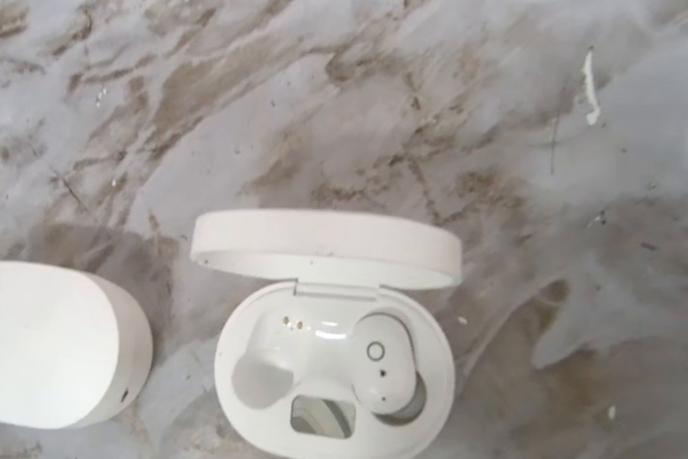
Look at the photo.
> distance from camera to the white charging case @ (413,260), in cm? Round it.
About 11cm
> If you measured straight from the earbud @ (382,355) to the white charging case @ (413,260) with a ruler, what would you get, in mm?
About 30mm
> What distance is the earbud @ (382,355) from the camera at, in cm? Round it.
About 14cm
